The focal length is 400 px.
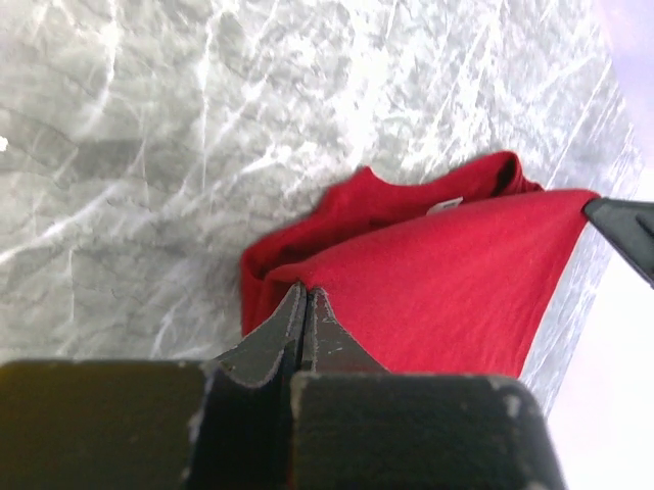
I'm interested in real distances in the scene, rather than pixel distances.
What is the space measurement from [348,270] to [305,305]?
0.059 metres

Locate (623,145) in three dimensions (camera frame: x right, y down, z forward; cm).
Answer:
(39.9, -13.7, 52.9)

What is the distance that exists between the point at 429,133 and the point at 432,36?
55 mm

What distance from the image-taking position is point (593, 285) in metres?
0.627

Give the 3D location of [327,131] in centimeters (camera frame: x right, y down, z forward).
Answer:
(0.1, -5.8, 19.7)

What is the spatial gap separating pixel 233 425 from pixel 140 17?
141 mm

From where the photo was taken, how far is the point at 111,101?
0.440 ft

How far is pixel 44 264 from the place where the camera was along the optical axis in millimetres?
134

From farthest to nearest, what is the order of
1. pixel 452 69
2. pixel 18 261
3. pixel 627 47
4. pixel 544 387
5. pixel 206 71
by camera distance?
1. pixel 544 387
2. pixel 627 47
3. pixel 452 69
4. pixel 206 71
5. pixel 18 261

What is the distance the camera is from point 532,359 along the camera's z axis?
1.710 ft

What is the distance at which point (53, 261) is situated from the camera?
136 mm

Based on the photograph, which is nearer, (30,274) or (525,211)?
(30,274)

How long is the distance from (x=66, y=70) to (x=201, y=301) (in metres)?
0.099

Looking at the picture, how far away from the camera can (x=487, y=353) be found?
0.332 metres

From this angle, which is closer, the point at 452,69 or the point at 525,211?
the point at 452,69

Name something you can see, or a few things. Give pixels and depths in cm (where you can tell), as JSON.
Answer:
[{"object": "cloth", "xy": [450, 276], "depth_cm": 24.9}, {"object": "white neck label", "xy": [446, 203]}]

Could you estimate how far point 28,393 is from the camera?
3.2 centimetres

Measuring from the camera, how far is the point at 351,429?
31mm
